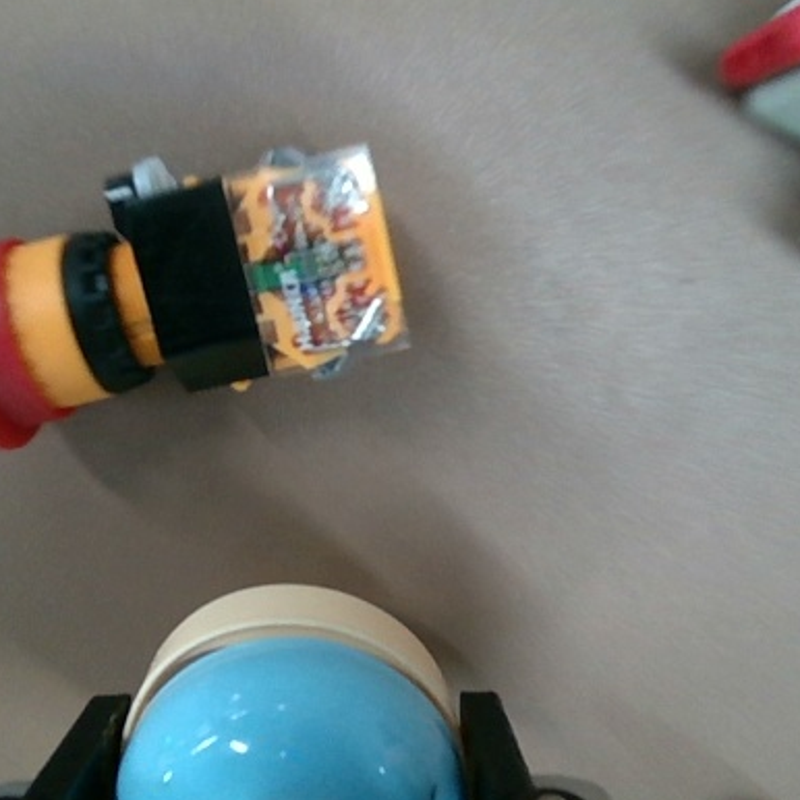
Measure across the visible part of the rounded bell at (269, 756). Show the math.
Actual size: about 5.3 cm
Endpoints: (123, 756), (461, 756)
Size in pixels = 461 - 123 = 338 px
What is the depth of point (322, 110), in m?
0.15
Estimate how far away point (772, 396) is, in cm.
15.3
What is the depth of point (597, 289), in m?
0.15
